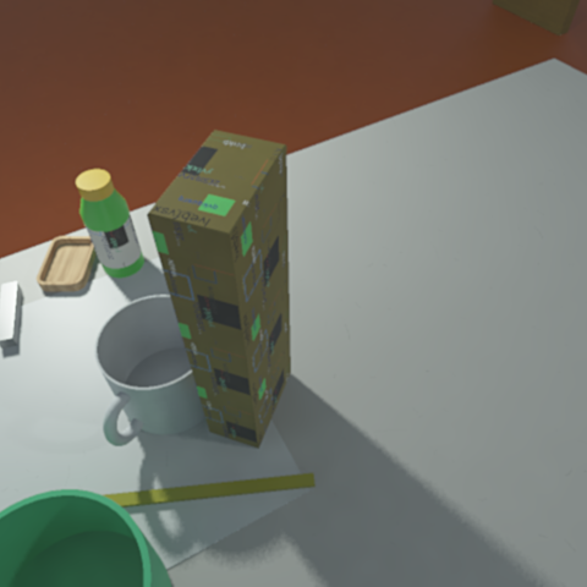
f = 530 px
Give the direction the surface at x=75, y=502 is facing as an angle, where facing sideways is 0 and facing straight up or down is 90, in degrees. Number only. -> 1
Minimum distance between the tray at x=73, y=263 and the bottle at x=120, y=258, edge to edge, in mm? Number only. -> 11
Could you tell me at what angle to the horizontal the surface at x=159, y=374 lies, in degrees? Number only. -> 0
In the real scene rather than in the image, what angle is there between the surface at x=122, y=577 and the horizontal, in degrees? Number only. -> 0
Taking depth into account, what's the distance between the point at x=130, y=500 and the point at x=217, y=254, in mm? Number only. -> 241
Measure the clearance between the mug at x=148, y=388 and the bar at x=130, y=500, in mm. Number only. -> 35
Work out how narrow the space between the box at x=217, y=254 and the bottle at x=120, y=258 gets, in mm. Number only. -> 163
